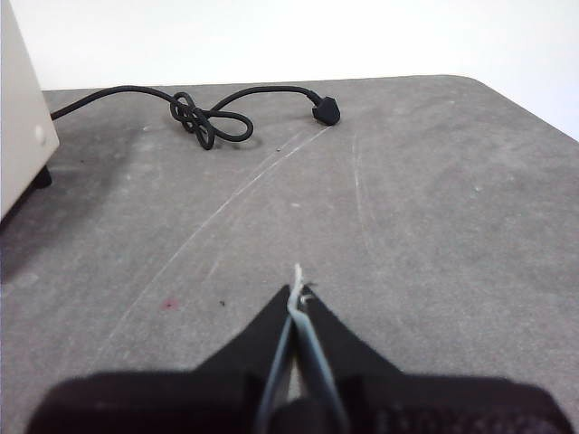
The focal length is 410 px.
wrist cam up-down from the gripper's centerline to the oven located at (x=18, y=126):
1.8 centimeters up
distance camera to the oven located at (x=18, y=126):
34.9 centimeters
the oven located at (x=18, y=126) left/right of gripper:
left
